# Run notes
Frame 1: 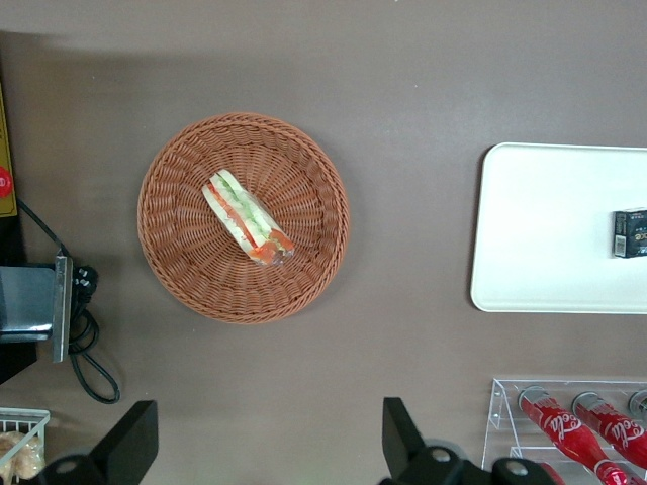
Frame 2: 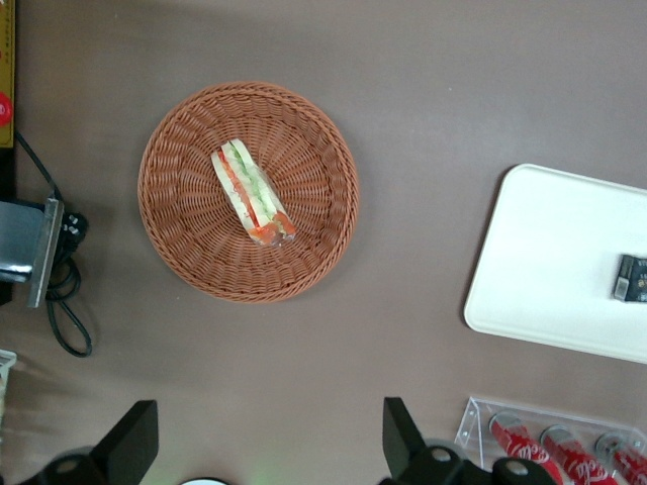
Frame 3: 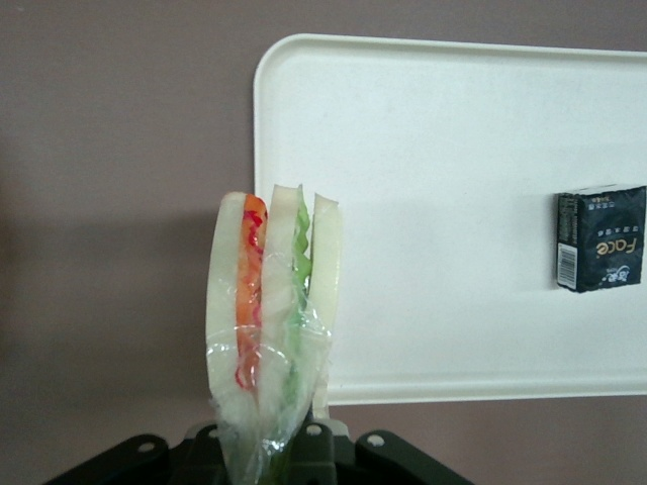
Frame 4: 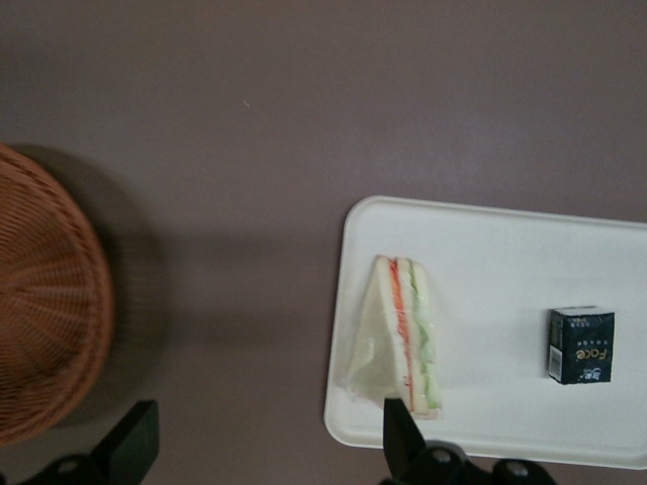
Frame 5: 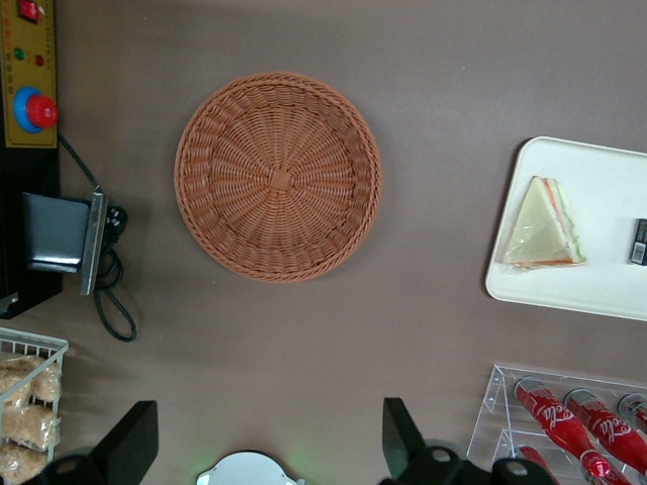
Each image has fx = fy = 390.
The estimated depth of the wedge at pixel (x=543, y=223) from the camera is 61.2 centimeters.
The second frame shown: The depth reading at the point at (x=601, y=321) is 63.0 centimeters.
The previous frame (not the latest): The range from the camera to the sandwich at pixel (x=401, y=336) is 37.0 centimeters.
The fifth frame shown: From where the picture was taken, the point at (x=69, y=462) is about 10.2 centimeters away.
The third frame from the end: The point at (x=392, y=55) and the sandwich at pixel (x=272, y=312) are 21.5 centimeters apart.
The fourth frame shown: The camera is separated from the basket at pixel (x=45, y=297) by 38.7 centimeters.
